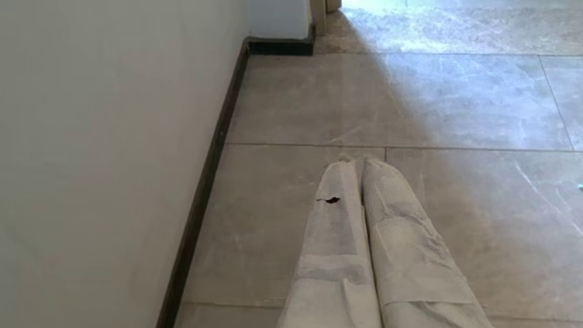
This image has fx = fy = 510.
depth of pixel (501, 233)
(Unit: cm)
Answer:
93.4cm
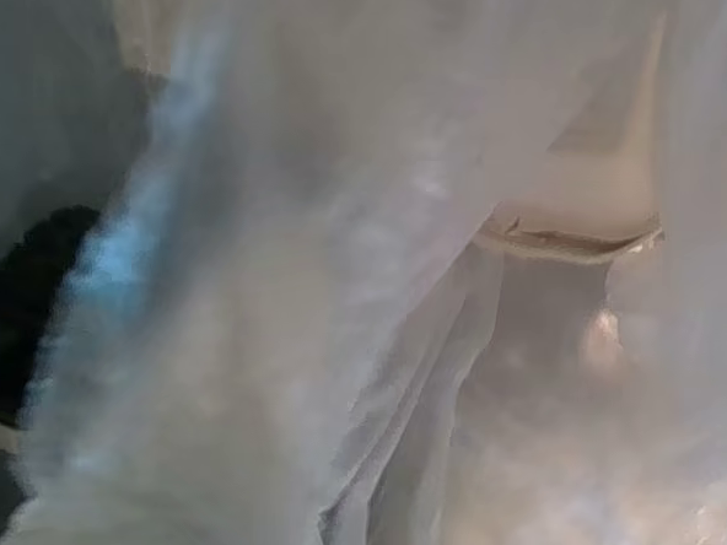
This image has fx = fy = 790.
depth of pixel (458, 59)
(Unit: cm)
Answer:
48.6cm
